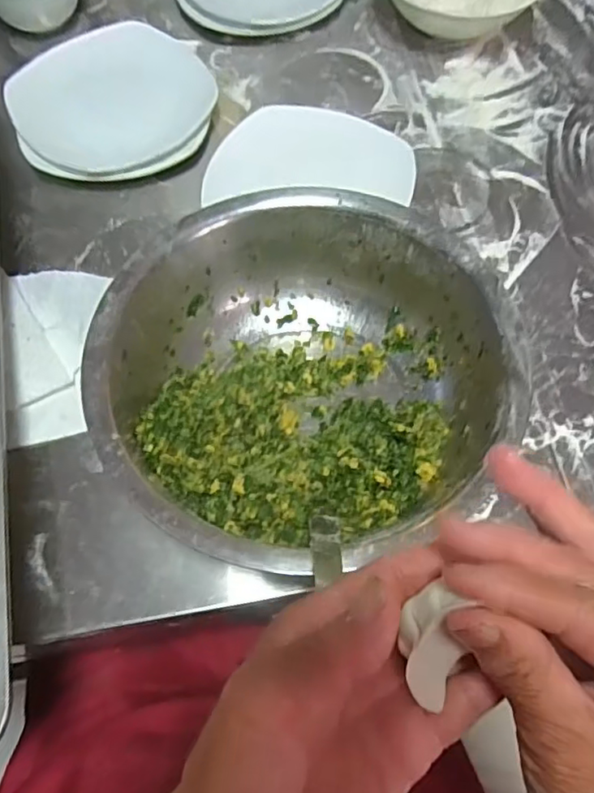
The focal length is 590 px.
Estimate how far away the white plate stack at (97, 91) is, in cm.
55.7
